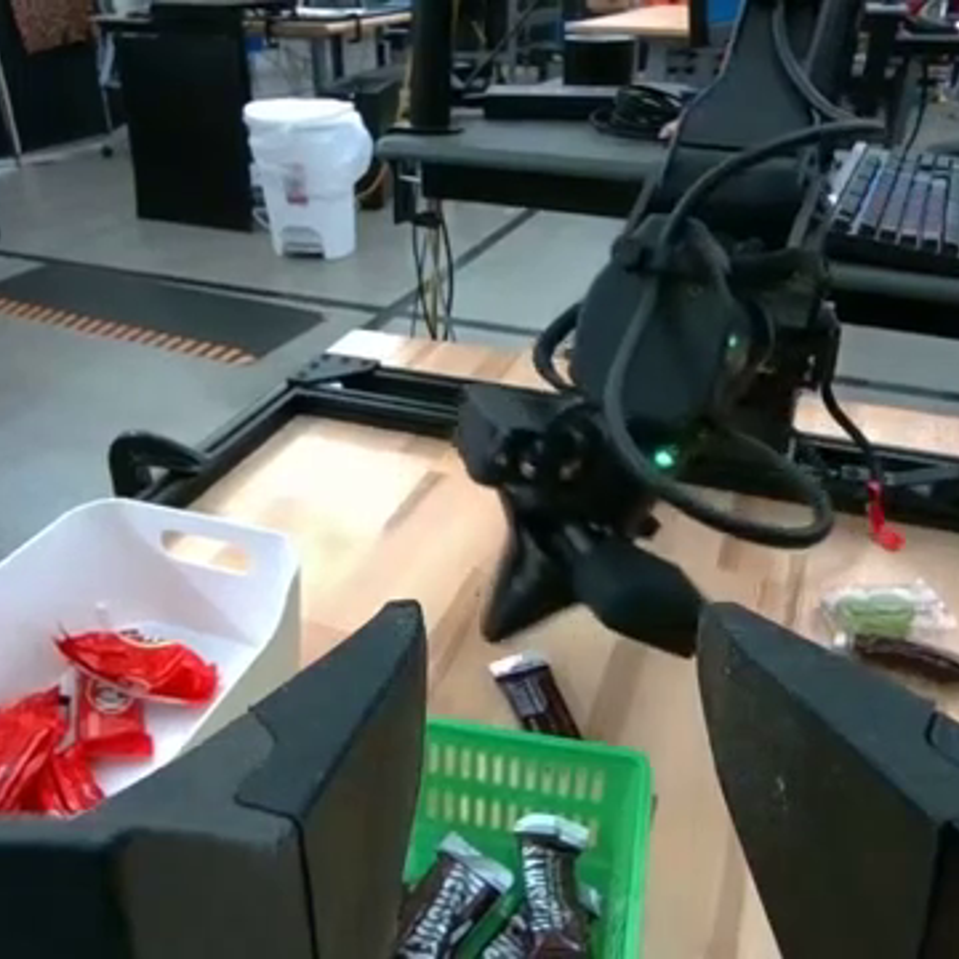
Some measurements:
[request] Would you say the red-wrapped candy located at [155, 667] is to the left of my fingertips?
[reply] yes
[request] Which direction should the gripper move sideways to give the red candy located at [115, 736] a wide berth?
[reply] right
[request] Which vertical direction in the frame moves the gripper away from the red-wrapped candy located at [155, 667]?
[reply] up
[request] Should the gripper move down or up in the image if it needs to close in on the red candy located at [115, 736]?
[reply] down
